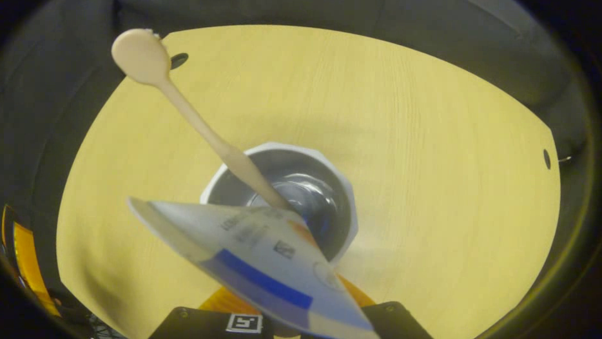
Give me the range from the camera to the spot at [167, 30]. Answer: 41.4 cm.
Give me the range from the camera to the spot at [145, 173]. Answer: 24.8 cm.
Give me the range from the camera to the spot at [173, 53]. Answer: 34.7 cm.
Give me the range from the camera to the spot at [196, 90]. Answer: 30.0 cm.
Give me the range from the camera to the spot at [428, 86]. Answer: 31.0 cm.
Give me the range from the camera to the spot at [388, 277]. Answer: 20.5 cm.
